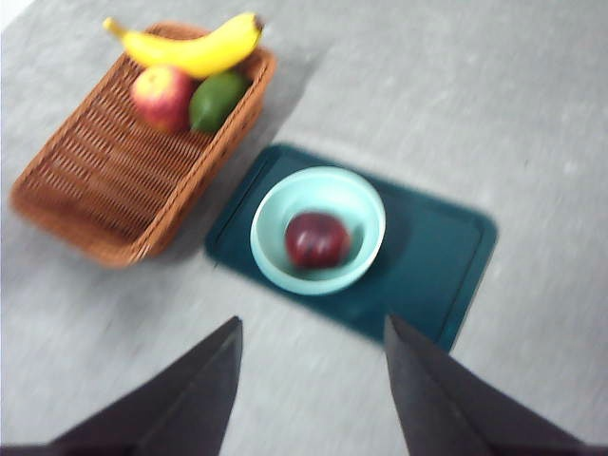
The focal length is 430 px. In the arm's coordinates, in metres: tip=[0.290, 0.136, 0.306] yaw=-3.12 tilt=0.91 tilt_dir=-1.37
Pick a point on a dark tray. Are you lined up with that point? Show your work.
Dark tray: pixel (438, 256)
Going straight down, the gripper lands at: (380, 424)
Offset right in the image ~ 0.065 m
Offset up in the image ~ 0.145 m
Image right, in the arm's axes = (cos(yaw), sin(yaw)) = (cos(-3.12), sin(-3.12)) = (-1.000, -0.022)
Image up, in the arm's axes = (-sin(yaw), cos(yaw)) = (0.022, -1.000)
Move = offset right * image right + offset up * image up = 0.065 * (-1.000, -0.022) + 0.145 * (0.022, -1.000) = (-0.062, -0.146) m
Target = tip + move = (0.290, 0.136) + (-0.062, -0.146) = (0.228, -0.010) m
Length of the move = sqrt((-0.062)**2 + (-0.146)**2) = 0.159 m
Lined up (within 0.02 m)? 0.159 >= 0.02, so no
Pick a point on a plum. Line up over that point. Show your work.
Plum: pixel (316, 239)
Going straight down, the gripper lands at: (380, 424)
Offset right in the image ~ -0.041 m
Offset up in the image ~ 0.141 m
Image right, in the arm's axes = (cos(yaw), sin(yaw)) = (cos(-3.12), sin(-3.12)) = (-1.000, -0.022)
Image up, in the arm's axes = (-sin(yaw), cos(yaw)) = (0.022, -1.000)
Move = offset right * image right + offset up * image up = -0.041 * (-1.000, -0.022) + 0.141 * (0.022, -1.000) = (0.044, -0.140) m
Target = tip + move = (0.290, 0.136) + (0.044, -0.140) = (0.334, -0.004) m
Length of the move = sqrt(0.044**2 + (-0.140)**2) = 0.147 m
Lined up already (within 0.02 m)? 0.147 >= 0.02, so no
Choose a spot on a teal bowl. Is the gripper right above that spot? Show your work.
Teal bowl: pixel (275, 207)
Going straight down, the gripper lands at: (380, 424)
Offset right in the image ~ -0.084 m
Offset up in the image ~ 0.185 m
Image right, in the arm's axes = (cos(yaw), sin(yaw)) = (cos(-3.12), sin(-3.12)) = (-1.000, -0.022)
Image up, in the arm's axes = (-sin(yaw), cos(yaw)) = (0.022, -1.000)
Move = offset right * image right + offset up * image up = -0.084 * (-1.000, -0.022) + 0.185 * (0.022, -1.000) = (0.088, -0.183) m
Target = tip + move = (0.290, 0.136) + (0.088, -0.183) = (0.378, -0.047) m
Length of the move = sqrt(0.088**2 + (-0.183)**2) = 0.203 m
Lined up (within 0.02 m)? 0.203 >= 0.02, so no
